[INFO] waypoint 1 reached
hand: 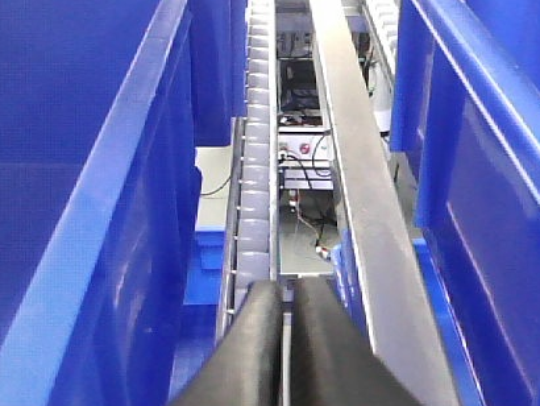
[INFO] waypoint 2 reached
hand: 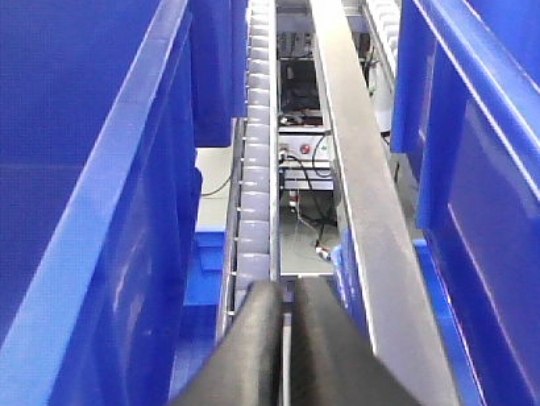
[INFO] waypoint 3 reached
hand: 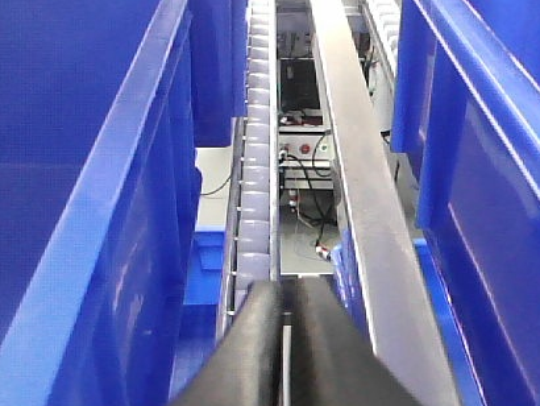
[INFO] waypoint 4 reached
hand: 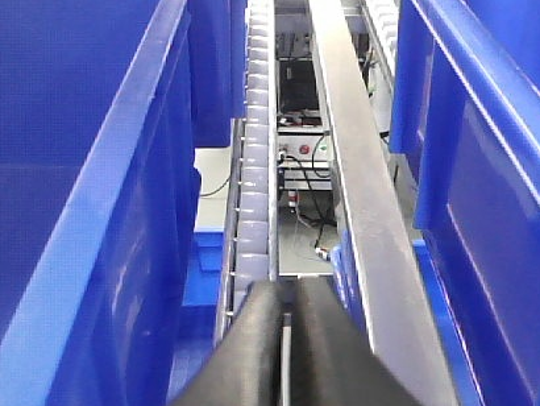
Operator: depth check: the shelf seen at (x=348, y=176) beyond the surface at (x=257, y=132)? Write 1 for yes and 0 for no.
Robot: 0
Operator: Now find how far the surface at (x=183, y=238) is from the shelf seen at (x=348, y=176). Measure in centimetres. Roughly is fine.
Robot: A straight line from the shelf seen at (x=348, y=176) to the surface at (x=183, y=238) would be 12 centimetres long.
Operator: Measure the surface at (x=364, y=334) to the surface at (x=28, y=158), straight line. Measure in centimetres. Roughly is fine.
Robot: Between the surface at (x=364, y=334) and the surface at (x=28, y=158), the distance is 30 centimetres.
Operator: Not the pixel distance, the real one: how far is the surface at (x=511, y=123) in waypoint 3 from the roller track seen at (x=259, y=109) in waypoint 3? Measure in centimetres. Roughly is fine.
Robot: Between the surface at (x=511, y=123) in waypoint 3 and the roller track seen at (x=259, y=109) in waypoint 3, the distance is 42 centimetres.
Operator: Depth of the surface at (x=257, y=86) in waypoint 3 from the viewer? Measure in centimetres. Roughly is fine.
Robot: The image puts the surface at (x=257, y=86) in waypoint 3 at a depth of 69 centimetres.
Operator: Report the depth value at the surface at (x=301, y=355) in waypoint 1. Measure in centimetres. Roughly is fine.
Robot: The camera sees the surface at (x=301, y=355) in waypoint 1 at a depth of 10 centimetres.
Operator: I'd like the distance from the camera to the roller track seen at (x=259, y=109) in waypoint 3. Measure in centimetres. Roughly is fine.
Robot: In camera coordinates, the roller track seen at (x=259, y=109) in waypoint 3 has a depth of 64 centimetres.
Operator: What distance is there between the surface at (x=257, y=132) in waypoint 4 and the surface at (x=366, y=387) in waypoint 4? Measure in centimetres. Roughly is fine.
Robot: A string stretched from the surface at (x=257, y=132) in waypoint 4 to the surface at (x=366, y=387) in waypoint 4 would measure 53 centimetres.
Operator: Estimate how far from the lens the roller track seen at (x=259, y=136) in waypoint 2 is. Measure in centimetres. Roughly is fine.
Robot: The roller track seen at (x=259, y=136) in waypoint 2 has a depth from the camera of 59 centimetres.
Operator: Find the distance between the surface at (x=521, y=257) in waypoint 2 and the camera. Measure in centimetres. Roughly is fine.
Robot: The estimated depth of the surface at (x=521, y=257) in waypoint 2 from the camera is 28 centimetres.
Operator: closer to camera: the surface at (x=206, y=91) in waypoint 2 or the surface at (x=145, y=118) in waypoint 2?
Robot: Between the surface at (x=206, y=91) in waypoint 2 and the surface at (x=145, y=118) in waypoint 2, the one that comes first in depth is the surface at (x=145, y=118) in waypoint 2.
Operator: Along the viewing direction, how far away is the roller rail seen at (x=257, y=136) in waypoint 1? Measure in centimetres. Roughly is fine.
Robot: Looking through the camera, the roller rail seen at (x=257, y=136) in waypoint 1 is about 59 centimetres away.
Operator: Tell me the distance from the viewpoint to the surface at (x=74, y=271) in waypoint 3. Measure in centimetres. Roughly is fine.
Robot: The distance from the camera to the surface at (x=74, y=271) in waypoint 3 comes out to 18 centimetres.
